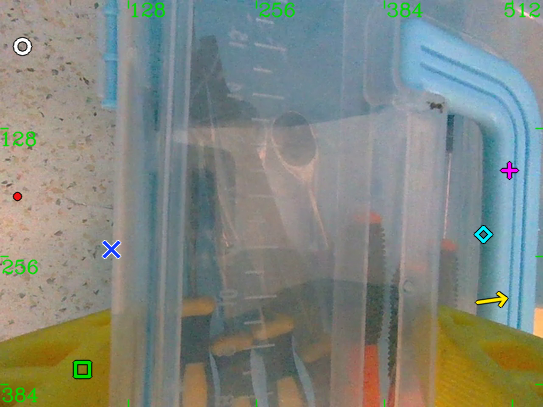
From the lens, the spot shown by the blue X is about seventeen centimetres away.
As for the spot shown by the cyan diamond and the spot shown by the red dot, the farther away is the spot shown by the red dot.
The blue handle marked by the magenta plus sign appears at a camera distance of nine centimetres.
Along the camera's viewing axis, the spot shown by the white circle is fifteen centimetres out.
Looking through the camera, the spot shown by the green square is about six centimetres away.
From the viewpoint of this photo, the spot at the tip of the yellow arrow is nine centimetres away.
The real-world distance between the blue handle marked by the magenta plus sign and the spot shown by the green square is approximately eleven centimetres.
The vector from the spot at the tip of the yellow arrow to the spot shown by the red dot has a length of nineteen centimetres.
